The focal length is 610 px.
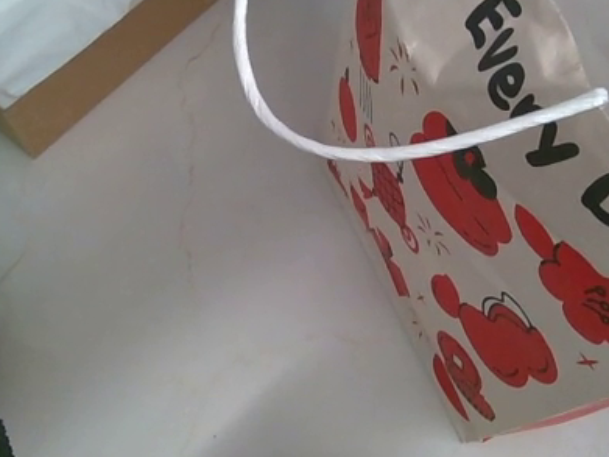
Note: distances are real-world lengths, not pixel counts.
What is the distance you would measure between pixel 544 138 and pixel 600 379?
0.090 metres

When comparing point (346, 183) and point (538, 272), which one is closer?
point (538, 272)

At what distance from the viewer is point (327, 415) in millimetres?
366

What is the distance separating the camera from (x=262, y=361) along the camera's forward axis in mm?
378

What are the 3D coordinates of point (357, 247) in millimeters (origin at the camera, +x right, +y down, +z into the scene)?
(35, 12, 411)

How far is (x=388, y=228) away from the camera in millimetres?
333

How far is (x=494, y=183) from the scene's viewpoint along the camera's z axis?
0.204 m

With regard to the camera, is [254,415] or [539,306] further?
[254,415]

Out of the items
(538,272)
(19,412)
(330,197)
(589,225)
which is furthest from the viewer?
(330,197)

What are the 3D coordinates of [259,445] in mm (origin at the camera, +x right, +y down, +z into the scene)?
(-26, 126, 358)

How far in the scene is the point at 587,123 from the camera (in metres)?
0.155

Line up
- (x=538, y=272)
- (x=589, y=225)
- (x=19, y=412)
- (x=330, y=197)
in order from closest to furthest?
(x=589, y=225), (x=538, y=272), (x=19, y=412), (x=330, y=197)

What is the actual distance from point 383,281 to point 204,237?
4.79 inches

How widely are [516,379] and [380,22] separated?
0.521 ft

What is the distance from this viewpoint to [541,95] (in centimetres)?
16.9

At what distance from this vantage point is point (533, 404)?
260mm

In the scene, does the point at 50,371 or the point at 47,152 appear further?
the point at 47,152

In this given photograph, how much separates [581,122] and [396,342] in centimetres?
25.1

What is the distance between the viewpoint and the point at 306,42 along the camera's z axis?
480 millimetres

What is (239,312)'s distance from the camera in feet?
1.278

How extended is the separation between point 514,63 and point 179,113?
315mm

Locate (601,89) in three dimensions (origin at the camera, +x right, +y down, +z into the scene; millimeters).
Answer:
(73, -34, 149)

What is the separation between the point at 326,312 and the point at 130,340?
124 millimetres
